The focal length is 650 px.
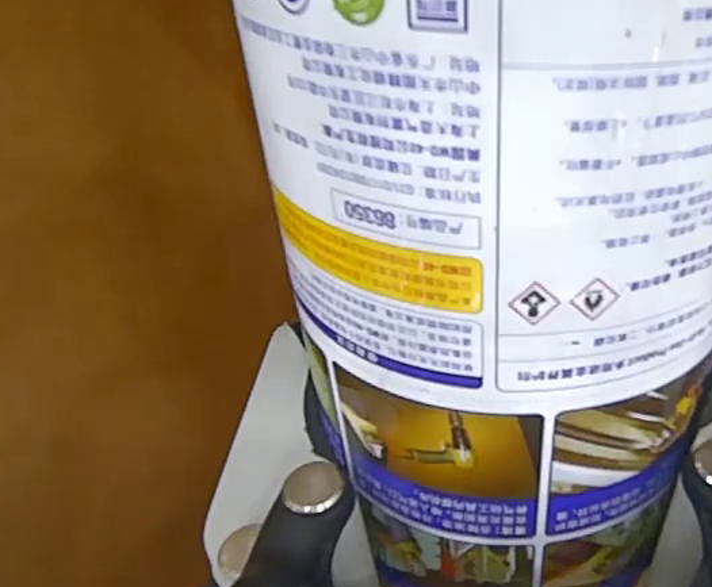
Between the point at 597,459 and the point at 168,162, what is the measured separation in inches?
5.10

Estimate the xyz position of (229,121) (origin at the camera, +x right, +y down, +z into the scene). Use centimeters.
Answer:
(-3.5, -4.8, 20.2)

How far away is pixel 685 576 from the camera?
79 millimetres

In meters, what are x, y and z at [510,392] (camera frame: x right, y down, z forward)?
(0.017, 0.011, 0.071)

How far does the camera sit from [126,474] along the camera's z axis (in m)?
0.14

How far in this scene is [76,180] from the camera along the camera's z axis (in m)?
0.14

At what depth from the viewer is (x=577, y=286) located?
0.204ft

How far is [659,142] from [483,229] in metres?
0.02

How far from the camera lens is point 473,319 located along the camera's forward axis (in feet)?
0.22

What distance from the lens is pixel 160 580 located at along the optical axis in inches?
5.61

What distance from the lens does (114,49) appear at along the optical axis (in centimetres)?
15.8

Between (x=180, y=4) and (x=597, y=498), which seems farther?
(x=180, y=4)

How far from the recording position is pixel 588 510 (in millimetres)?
80

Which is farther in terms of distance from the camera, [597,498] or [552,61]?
[597,498]

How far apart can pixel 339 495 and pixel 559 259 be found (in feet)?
0.16

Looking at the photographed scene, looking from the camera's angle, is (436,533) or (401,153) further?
(436,533)

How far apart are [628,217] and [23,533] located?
104mm
